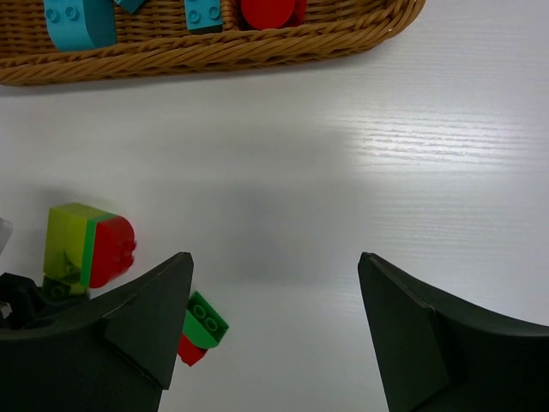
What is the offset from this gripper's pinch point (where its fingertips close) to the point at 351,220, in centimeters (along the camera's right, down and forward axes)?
(6.2, -1.3, 13.6)

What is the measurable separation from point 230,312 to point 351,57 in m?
0.25

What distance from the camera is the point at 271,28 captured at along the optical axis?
227 mm

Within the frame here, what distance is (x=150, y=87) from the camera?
293 millimetres

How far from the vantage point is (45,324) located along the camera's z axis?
0.245 ft

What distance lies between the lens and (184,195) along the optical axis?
12.03 inches

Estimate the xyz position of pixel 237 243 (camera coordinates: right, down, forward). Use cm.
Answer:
(-3.9, 3.0, 30.5)

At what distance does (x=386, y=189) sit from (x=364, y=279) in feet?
0.50

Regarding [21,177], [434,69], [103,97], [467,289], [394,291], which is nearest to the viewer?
[394,291]

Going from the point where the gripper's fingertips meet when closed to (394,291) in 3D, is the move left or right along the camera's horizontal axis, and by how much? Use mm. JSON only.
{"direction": "right", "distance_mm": 38}

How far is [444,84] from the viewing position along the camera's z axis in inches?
10.07

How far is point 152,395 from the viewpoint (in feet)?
0.33

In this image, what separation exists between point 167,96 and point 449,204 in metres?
0.25

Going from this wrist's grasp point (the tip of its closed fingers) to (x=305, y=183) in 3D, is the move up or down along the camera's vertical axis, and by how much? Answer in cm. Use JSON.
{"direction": "up", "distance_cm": 4.4}

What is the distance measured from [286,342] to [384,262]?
21.6cm

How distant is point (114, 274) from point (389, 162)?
26.0 cm

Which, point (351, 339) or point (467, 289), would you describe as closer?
point (467, 289)

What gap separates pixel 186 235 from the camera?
312mm

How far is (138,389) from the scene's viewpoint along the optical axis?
9.2cm

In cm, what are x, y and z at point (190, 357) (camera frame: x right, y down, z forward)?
(-8.0, 13.1, 29.9)

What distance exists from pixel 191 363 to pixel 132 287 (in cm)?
23.2

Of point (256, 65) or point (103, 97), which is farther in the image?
point (103, 97)

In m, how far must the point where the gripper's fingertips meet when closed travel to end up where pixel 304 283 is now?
0.16

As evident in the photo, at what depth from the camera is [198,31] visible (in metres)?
0.26

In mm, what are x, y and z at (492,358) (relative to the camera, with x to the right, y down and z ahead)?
(37, 26, 57)

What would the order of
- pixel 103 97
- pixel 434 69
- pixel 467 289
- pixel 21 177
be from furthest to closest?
1. pixel 21 177
2. pixel 103 97
3. pixel 467 289
4. pixel 434 69

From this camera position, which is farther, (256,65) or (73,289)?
(73,289)
